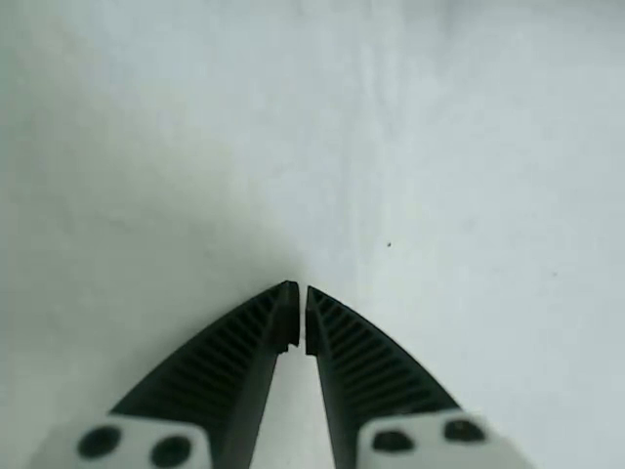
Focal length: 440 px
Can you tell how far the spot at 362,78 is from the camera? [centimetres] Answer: The depth at the spot at 362,78 is 12.4 cm.
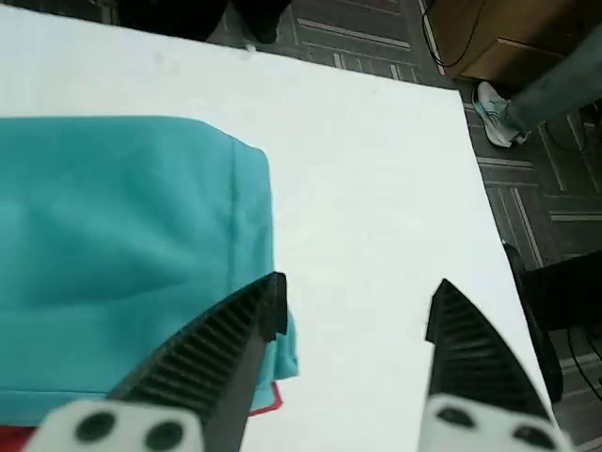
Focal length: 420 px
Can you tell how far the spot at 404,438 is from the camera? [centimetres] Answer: The depth at the spot at 404,438 is 29.8 cm.
